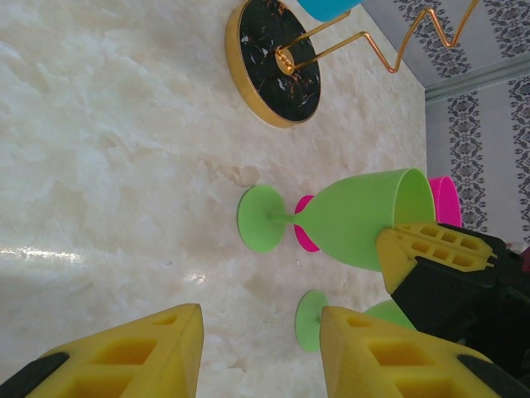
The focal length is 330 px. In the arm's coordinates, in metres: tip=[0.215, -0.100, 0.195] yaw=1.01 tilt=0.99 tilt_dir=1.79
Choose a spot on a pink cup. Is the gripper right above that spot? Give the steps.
Pink cup: pixel (442, 186)
Where the gripper would land: (62, 283)
Gap right in the picture ≈ 0.291 m
Gap up in the picture ≈ 0.092 m
Picture right, in the arm's axes = (cos(yaw), sin(yaw)) = (cos(1.01), sin(1.01)) = (0.532, 0.847)
Picture up, in the arm's axes = (-sin(yaw), cos(yaw)) = (-0.847, 0.532)
Move = gap right * picture right + gap up * picture up = 0.291 * (0.532, 0.847) + 0.092 * (-0.847, 0.532) = (0.077, 0.295) m
New position = tip + move = (0.215, -0.100) + (0.077, 0.295) = (0.292, 0.195) m
Distance to move = sqrt(0.077^2 + 0.295^2) = 0.305 m
Lined up (within 0.02 m)? 0.305 >= 0.02, so no
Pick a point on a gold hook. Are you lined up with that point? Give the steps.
Gold hook: pixel (284, 57)
Where the gripper would land: (62, 283)
Gap right in the picture ≈ 0.203 m
Gap up in the picture ≈ 0.255 m
Picture right, in the arm's axes = (cos(yaw), sin(yaw)) = (cos(1.01), sin(1.01)) = (0.532, 0.847)
Picture up, in the arm's axes = (-sin(yaw), cos(yaw)) = (-0.847, 0.532)
Move = gap right * picture right + gap up * picture up = 0.203 * (0.532, 0.847) + 0.255 * (-0.847, 0.532) = (-0.108, 0.308) m
New position = tip + move = (0.215, -0.100) + (-0.108, 0.308) = (0.107, 0.208) m
Distance to move = sqrt((-0.108)^2 + 0.308^2) = 0.326 m
Lined up (within 0.02 m)? 0.326 >= 0.02, so no
